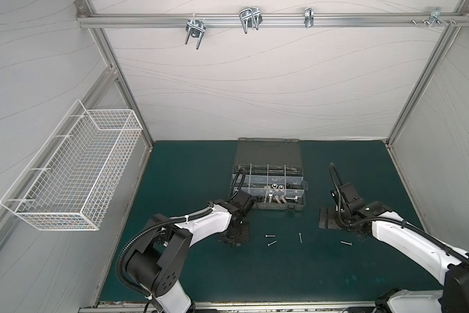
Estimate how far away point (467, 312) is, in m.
0.426
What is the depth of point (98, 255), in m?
0.866
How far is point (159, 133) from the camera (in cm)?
123.6
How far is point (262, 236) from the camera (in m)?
0.926
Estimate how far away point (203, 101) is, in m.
1.095
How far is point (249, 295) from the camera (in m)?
0.805
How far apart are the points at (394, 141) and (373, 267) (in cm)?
67.2
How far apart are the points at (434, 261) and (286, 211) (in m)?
0.584
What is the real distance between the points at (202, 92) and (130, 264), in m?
0.776
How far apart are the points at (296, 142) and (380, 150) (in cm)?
41.2
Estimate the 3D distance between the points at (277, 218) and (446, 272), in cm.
62.2
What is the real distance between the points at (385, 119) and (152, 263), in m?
1.141
